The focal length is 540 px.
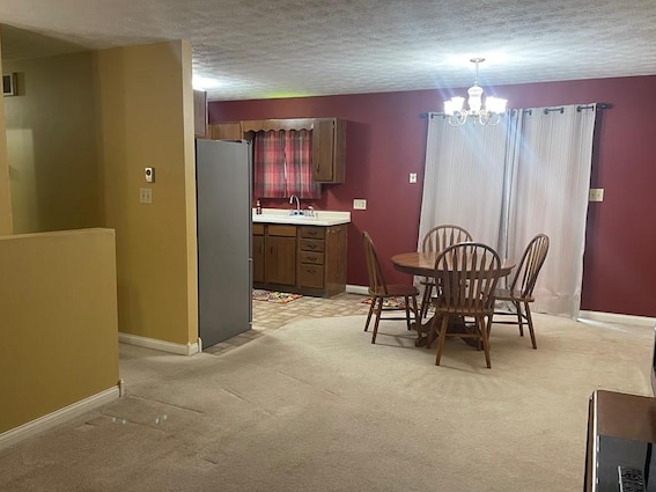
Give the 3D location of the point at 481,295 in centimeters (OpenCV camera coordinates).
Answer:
(108, 35, 380)

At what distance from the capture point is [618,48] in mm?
3809

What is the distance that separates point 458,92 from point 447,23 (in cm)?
249

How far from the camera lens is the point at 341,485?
7.53 feet

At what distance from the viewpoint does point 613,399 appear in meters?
1.79

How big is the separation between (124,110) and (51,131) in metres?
0.85

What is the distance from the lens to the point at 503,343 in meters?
4.38

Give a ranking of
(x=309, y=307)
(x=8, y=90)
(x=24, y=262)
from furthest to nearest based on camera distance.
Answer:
(x=309, y=307) → (x=8, y=90) → (x=24, y=262)

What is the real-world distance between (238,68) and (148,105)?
115 cm

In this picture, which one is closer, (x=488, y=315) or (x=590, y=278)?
(x=488, y=315)

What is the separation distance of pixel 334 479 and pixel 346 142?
4463 millimetres

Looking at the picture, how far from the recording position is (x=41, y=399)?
2.69 metres

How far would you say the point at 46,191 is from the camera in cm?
452

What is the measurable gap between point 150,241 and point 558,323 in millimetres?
3681

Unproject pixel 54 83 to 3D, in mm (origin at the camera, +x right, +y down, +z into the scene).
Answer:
(-2188, -1297, 4284)

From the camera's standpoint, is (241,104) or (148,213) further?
(241,104)

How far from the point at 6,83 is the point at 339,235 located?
3.52m

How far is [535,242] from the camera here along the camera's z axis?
4301 mm

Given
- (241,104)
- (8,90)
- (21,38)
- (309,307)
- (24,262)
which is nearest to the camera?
(24,262)

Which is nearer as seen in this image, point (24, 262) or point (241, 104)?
point (24, 262)

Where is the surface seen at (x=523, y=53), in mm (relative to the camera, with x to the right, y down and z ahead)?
(1435, -1410, 4029)

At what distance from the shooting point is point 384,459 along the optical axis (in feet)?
8.29

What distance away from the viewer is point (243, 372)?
3.61 meters
